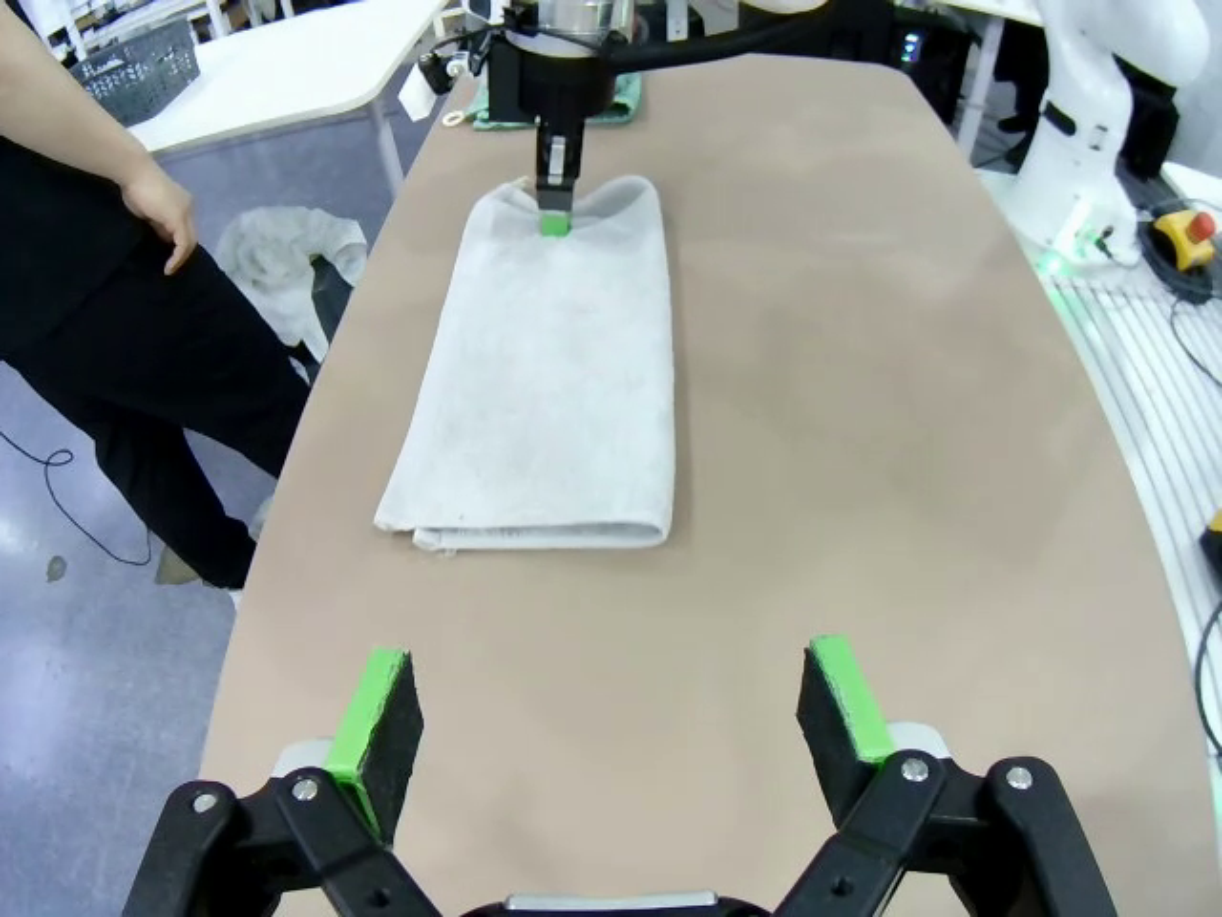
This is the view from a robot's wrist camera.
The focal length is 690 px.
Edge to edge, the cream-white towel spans 0.17 m.
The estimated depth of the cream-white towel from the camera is 0.47 m.
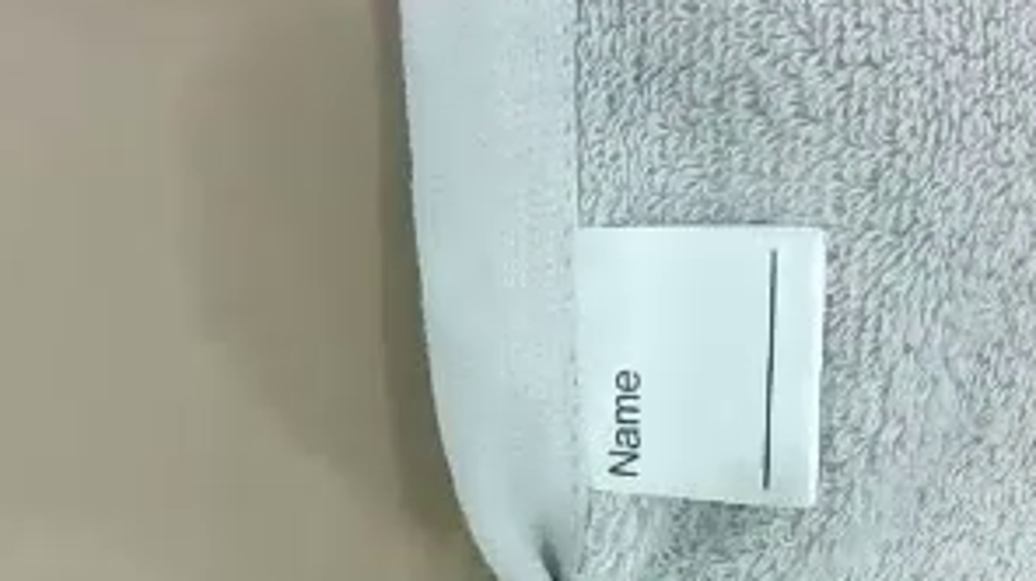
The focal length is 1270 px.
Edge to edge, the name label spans 0.03 m.
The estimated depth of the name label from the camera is 0.14 m.
